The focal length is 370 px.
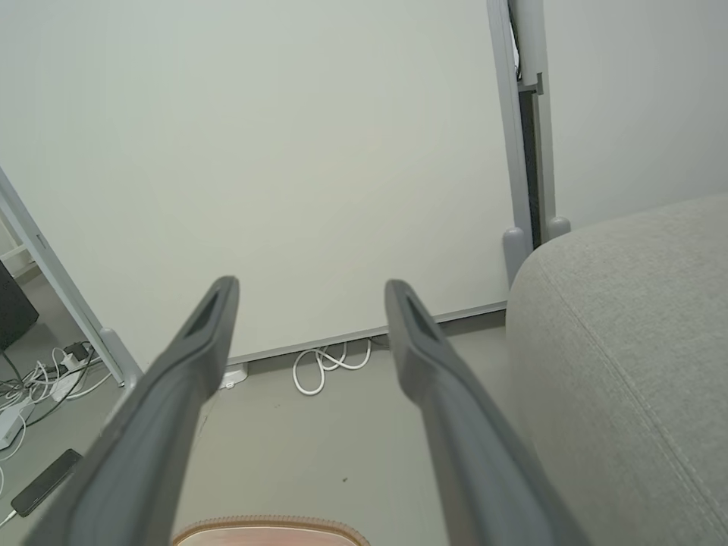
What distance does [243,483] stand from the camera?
0.676m

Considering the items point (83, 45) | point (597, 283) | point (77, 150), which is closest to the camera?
point (597, 283)

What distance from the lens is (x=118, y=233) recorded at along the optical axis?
0.741 m

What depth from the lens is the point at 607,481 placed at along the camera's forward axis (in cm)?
28.5

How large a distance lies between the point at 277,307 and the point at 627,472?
0.687m

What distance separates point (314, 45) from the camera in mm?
596

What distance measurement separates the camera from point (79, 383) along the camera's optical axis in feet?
3.674

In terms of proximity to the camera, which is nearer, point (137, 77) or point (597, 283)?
point (597, 283)

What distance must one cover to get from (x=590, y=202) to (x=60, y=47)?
100.2 cm

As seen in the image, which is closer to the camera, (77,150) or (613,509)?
(613,509)

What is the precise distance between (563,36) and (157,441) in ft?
2.484

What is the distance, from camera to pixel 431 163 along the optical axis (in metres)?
0.694

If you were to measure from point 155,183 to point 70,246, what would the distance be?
277 mm

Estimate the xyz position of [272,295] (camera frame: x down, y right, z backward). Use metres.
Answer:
(0.051, -0.208, -0.820)

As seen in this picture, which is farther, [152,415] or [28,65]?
[28,65]

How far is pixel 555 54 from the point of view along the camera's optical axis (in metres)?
0.617

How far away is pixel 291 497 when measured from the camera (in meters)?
0.635

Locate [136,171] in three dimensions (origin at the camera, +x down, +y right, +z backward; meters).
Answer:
(-0.203, -0.451, -0.680)

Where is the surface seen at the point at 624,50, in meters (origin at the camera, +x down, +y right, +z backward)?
(-0.350, 0.407, -0.615)

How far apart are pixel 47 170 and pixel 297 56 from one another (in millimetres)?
562

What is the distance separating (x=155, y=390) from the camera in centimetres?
6.7

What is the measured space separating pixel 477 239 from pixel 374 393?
38.4 centimetres

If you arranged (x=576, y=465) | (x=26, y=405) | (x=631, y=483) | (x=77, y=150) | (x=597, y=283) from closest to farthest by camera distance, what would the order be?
(x=631, y=483) < (x=576, y=465) < (x=597, y=283) < (x=77, y=150) < (x=26, y=405)
